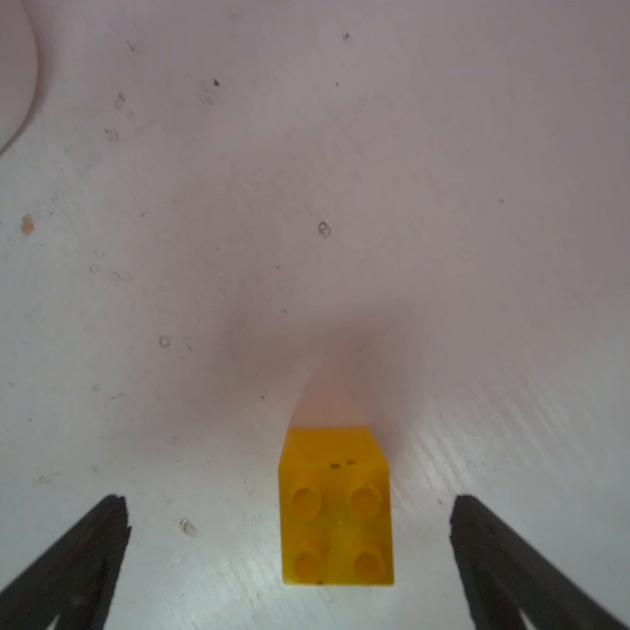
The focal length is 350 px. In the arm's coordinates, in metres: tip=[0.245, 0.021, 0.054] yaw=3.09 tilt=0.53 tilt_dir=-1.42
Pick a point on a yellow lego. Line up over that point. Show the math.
Yellow lego: at (334, 469)
Going straight down, the gripper lands at: (283, 503)
Error right in the image ≈ 0.015 m
Error up in the image ≈ 0.010 m
Image right, in the arm's axes = (cos(yaw), sin(yaw)) = (cos(3.09), sin(3.09)) = (-0.999, 0.052)
Image up, in the arm's axes = (-sin(yaw), cos(yaw)) = (-0.052, -0.999)
Move = error right · image right + error up · image up = 0.015 · (-0.999, 0.052) + 0.010 · (-0.052, -0.999) = (-0.016, -0.009) m
New position = tip + move = (0.245, 0.021) + (-0.016, -0.009) = (0.229, 0.012) m
Length of the move = √((-0.016)² + (-0.009)²) = 0.018 m
Lined up before the move (within 0.02 m)? 0.018 < 0.02, so yes
